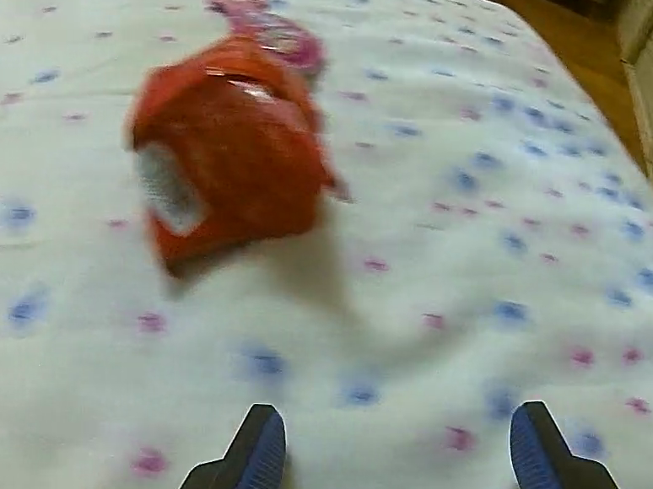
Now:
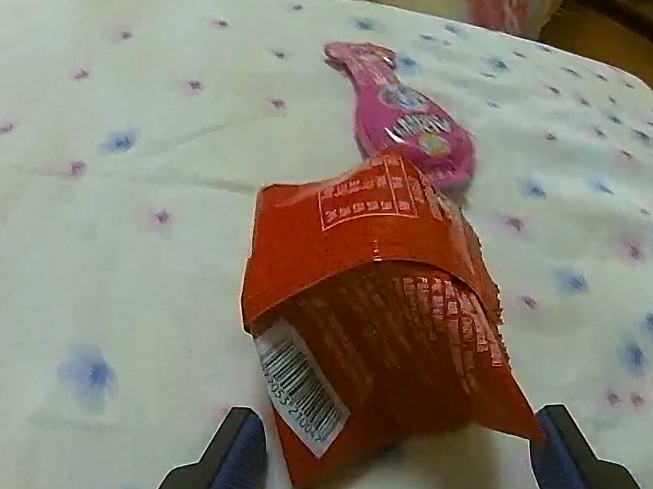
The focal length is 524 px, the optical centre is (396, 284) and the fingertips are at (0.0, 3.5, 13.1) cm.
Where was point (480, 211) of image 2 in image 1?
[327, 88]
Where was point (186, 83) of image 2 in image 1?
[98, 34]
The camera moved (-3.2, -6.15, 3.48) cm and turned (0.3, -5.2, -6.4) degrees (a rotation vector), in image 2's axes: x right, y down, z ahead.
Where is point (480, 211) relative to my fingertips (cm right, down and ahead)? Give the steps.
In image 1: (327, 88)
Lens distortion: too large to triangulate
Depth ≈ 19.3 cm
Right of the camera = (x - centre x) * depth / focal length = (480 - 396) * 19.3 / 524 = 3.1 cm
Down from the camera = (y - centre y) * depth / focal length = (211 - 284) * 19.3 / 524 = -2.7 cm
Offset = (right, down, depth) - fingertips = (3.1, -2.7, 19.3) - (0.0, 3.5, 13.1) = (3.1, -6.2, 6.2) cm
Between the fingers? no
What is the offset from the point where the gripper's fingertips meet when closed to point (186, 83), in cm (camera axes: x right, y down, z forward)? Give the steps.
In image 1: (98, 34)
Lens distortion: too large to triangulate
Depth ≈ 20.3 cm
Right of the camera ≈ -9.1 cm
Down from the camera ≈ -8.8 cm
Offset = (right, down, depth) - fingertips = (-9.1, -8.8, 20.3) - (0.0, 3.5, 13.1) = (-9.1, -12.3, 7.2) cm
Between the fingers? no
